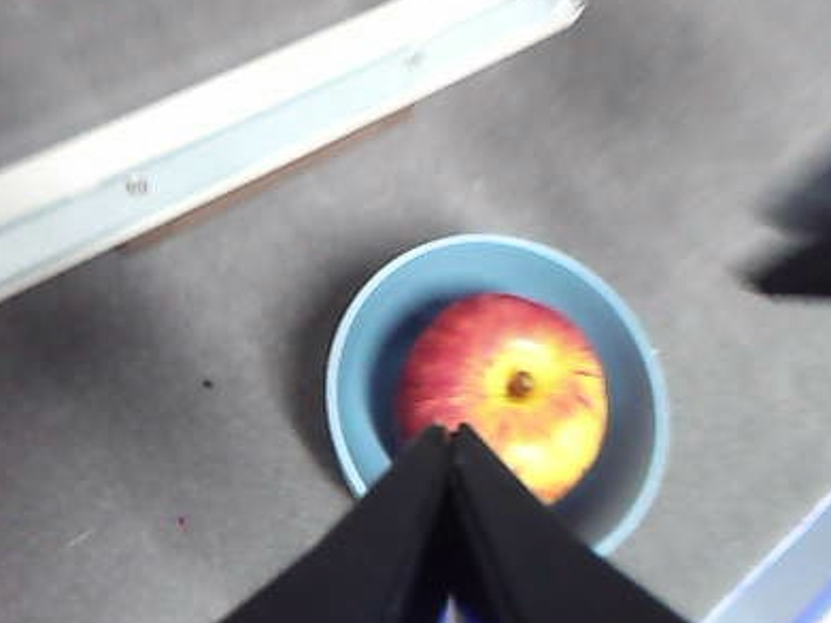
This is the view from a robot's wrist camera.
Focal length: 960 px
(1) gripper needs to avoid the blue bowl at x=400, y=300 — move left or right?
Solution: Right
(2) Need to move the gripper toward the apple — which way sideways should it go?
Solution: Right
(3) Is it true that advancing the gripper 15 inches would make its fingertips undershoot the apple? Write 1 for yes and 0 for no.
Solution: 0
